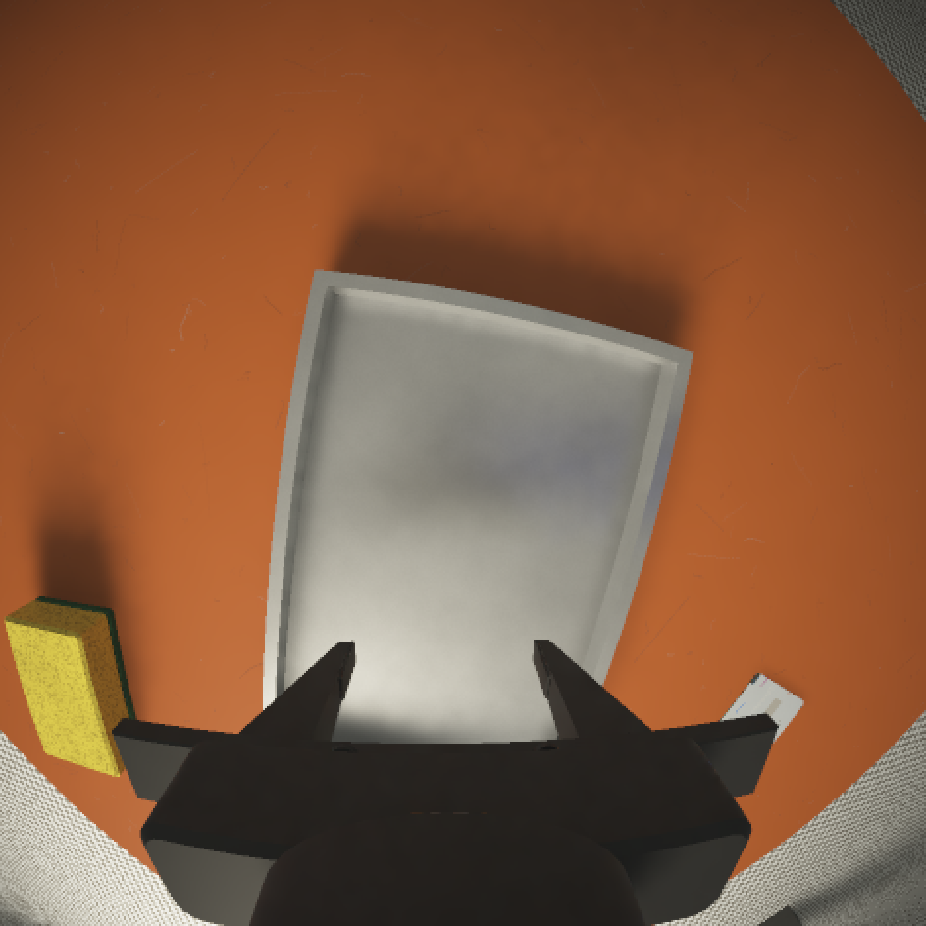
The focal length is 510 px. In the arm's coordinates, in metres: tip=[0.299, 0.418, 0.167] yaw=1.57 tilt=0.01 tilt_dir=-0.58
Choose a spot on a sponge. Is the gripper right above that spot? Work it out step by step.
Sponge: pixel (73, 679)
Going straight down, the gripper lands at: (444, 560)
Gap right in the image ≈ -0.187 m
Gap up in the image ≈ -0.056 m
Image right, in the arm's axes = (cos(yaw), sin(yaw)) = (cos(1.57), sin(1.57)) = (0.001, 1.000)
Image up, in the arm's axes = (-sin(yaw), cos(yaw)) = (-1.000, 0.001)
Move = gap right × image right + gap up × image up = -0.187 × (0.001, 1.000) + (-0.056) × (-1.000, 0.001) = (0.056, -0.187) m
Target = tip + move = (0.299, 0.418) + (0.056, -0.187) = (0.355, 0.231) m
Length of the move = √(0.056² + (-0.187)²) = 0.195 m
Lined up (within 0.02 m)? 0.195 ≥ 0.02, so no
